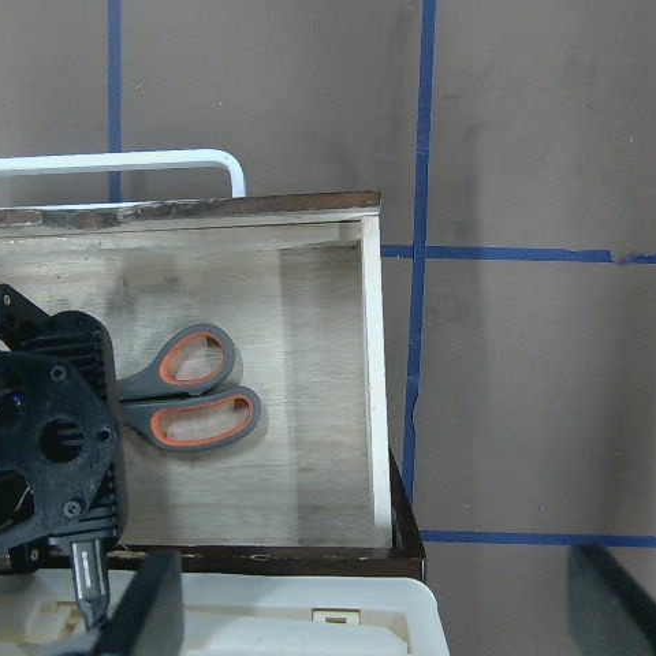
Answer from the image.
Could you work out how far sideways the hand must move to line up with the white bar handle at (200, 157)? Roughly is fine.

8 cm left

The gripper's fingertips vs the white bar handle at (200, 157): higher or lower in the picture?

Lower

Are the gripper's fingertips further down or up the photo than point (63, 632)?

Up

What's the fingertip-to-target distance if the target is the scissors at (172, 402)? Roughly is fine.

Roughly 25 cm

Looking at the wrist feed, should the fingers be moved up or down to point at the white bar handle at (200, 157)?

Up

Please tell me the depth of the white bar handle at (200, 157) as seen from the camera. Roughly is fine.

Roughly 37 cm

